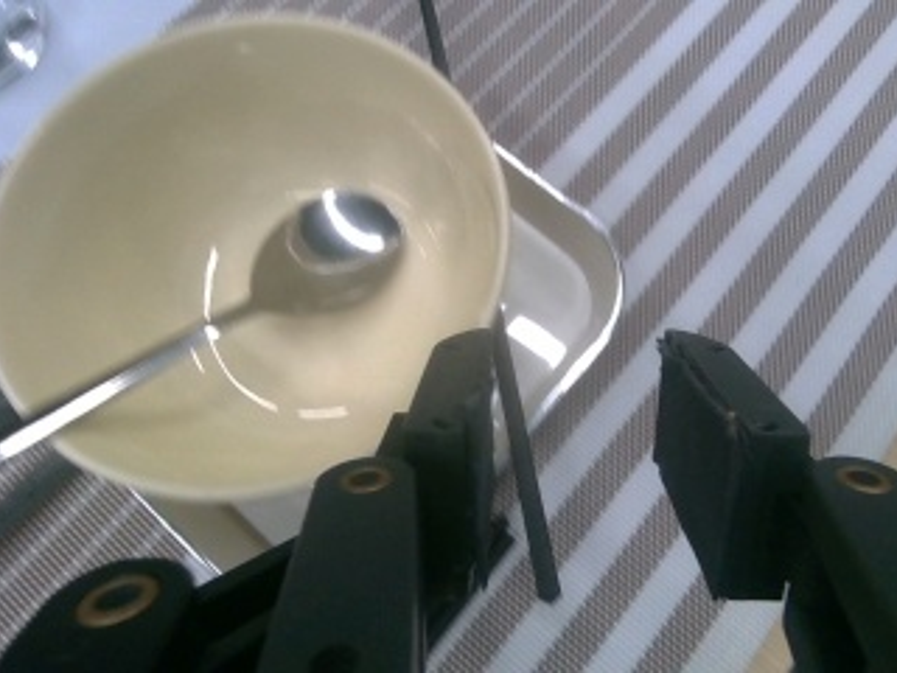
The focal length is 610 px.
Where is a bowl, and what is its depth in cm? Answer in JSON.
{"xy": [262, 110], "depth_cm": 17.2}
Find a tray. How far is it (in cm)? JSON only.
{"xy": [564, 287], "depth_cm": 20.7}
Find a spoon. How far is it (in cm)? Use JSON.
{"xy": [329, 253], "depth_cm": 18.1}
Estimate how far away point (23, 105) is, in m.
0.225
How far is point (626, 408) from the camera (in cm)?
19.9
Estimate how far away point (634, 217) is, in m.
0.217
